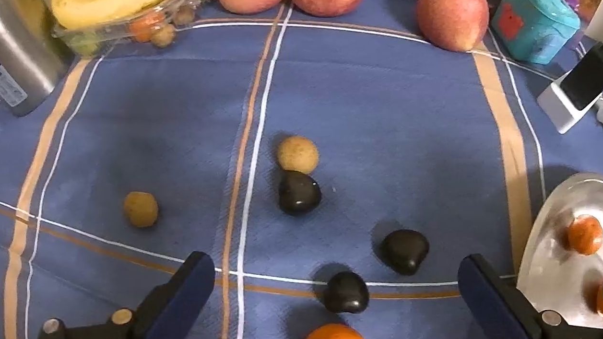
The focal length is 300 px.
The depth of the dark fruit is 15.3 centimeters.
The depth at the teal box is 22.9 centimeters.
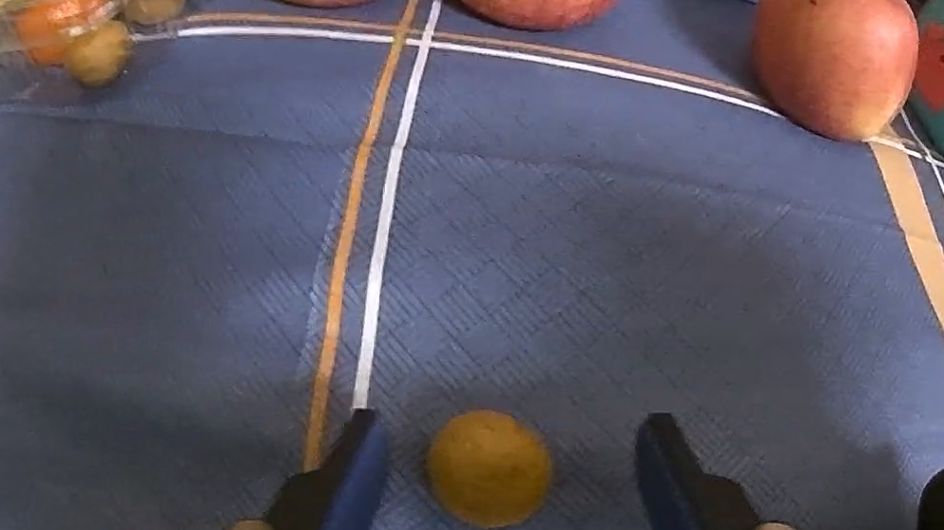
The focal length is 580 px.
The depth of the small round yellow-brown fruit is 11.4 centimeters.
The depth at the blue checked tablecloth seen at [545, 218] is 16.6 centimeters.
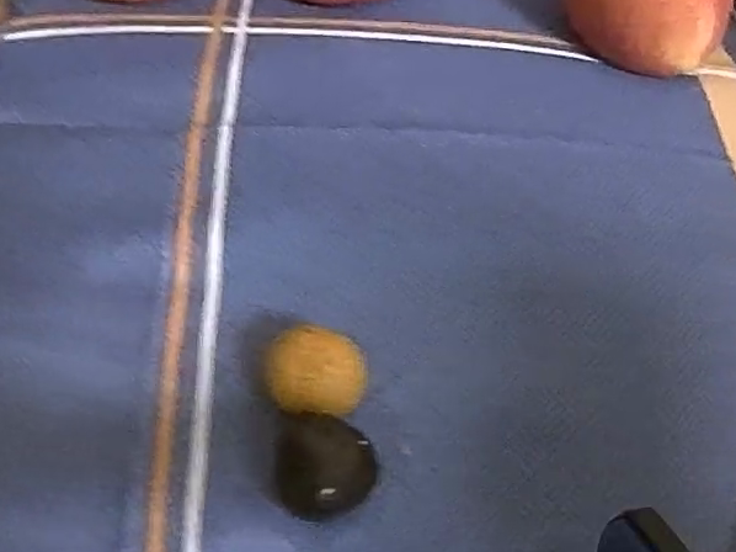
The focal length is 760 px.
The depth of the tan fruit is 19.3 centimeters.
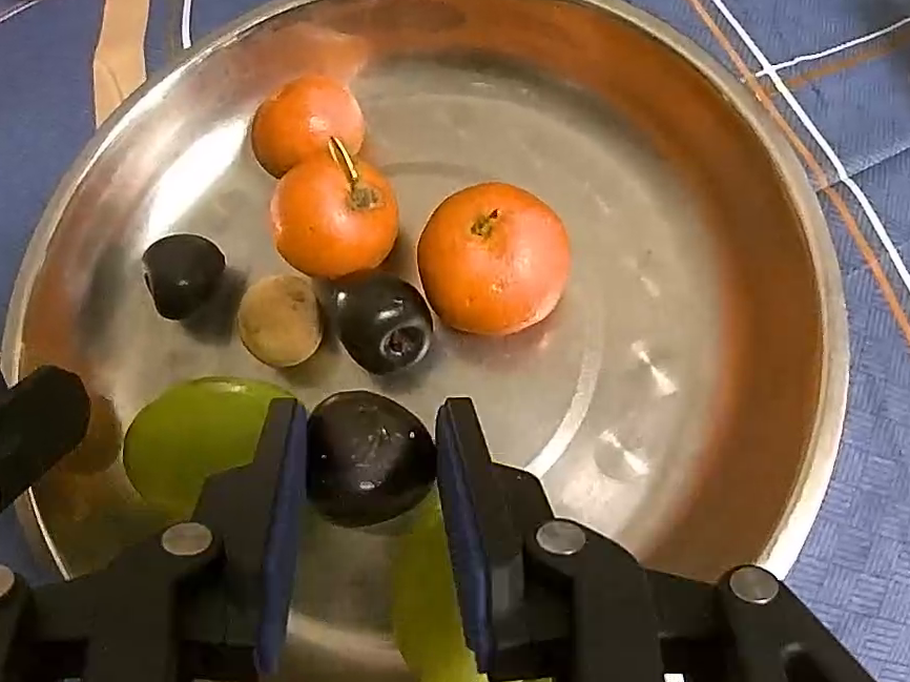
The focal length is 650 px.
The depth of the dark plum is 11.5 centimeters.
